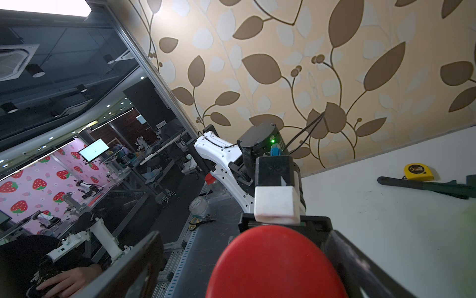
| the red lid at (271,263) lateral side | Right |
